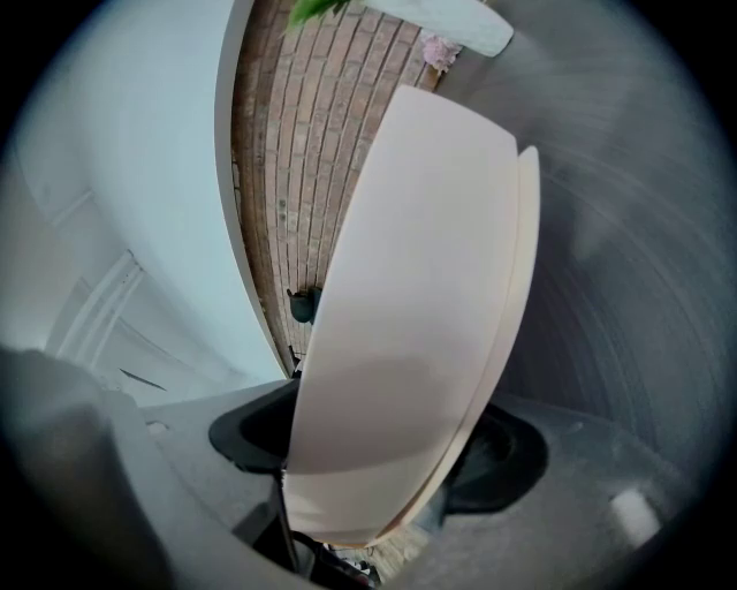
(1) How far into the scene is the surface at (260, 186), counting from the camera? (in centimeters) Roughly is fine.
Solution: It's roughly 63 centimeters from the lens.
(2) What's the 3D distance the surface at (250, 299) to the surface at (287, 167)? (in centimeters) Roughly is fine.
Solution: Somewhere around 91 centimeters.
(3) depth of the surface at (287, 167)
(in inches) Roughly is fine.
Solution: Looks like 23 inches.
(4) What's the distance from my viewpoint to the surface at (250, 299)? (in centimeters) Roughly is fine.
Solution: 110 centimeters.
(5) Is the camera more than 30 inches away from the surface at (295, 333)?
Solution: Yes
